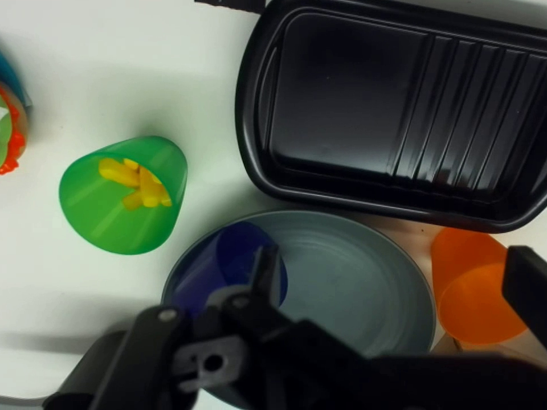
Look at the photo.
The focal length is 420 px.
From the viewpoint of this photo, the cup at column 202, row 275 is 0.324 meters away.
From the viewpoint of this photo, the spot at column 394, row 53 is 0.297 meters away.
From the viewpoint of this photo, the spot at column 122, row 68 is 0.328 meters away.
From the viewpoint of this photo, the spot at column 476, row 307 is 0.345 meters away.
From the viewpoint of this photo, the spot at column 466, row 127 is 0.315 meters away.
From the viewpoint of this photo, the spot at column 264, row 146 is 0.328 meters away.
